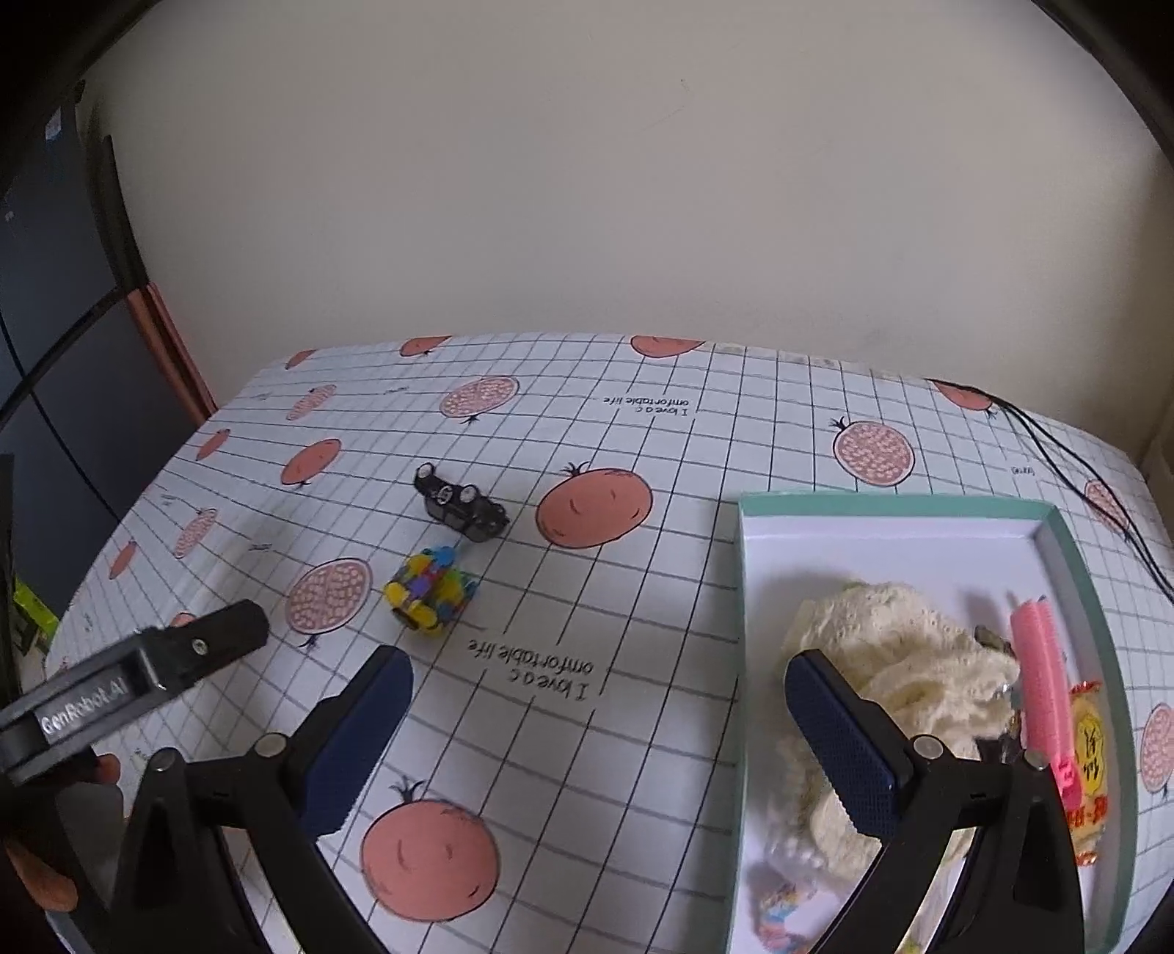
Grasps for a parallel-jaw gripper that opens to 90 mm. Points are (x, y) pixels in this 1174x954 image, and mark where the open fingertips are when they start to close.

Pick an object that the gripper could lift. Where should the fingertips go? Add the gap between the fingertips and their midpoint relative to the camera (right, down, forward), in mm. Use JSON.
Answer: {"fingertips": [[404, 650], [472, 557]], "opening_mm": 66, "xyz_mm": [-85, 46, 232]}

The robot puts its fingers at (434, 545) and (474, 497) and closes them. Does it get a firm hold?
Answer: Yes

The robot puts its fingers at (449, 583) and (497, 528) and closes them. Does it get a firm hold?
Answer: No

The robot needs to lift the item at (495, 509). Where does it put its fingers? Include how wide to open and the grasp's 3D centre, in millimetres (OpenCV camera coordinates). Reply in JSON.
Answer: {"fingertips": [[417, 539], [503, 495]], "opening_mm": 61, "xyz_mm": [-85, -1, 274]}

